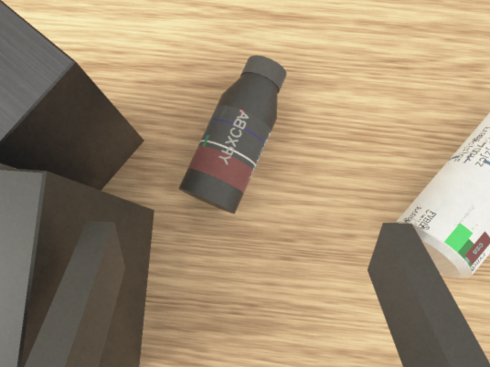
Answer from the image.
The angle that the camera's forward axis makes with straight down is 8 deg.
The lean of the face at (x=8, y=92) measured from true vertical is 90 deg.
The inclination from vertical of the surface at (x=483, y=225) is 81 deg.
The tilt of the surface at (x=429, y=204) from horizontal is 62 deg.
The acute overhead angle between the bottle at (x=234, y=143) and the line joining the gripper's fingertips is 66 deg.
